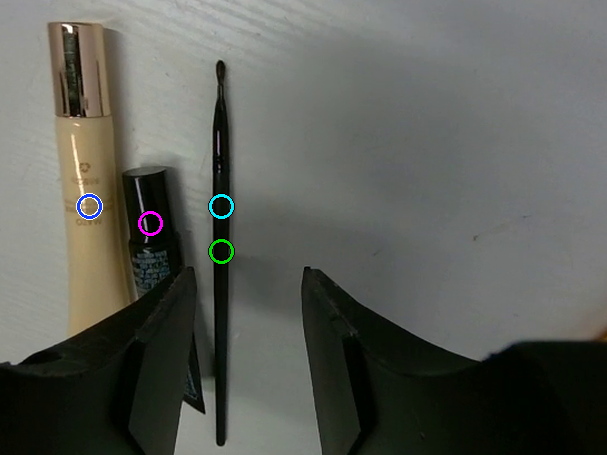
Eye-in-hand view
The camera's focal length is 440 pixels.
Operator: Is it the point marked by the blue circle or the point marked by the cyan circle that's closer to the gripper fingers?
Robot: the point marked by the cyan circle
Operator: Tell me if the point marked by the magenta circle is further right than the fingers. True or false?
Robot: false
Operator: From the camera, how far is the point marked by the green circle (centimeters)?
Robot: approx. 16.6 centimeters
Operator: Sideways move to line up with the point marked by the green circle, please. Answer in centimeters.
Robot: 1.0 centimeters to the left
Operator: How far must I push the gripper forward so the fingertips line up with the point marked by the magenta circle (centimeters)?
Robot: approx. 1.5 centimeters
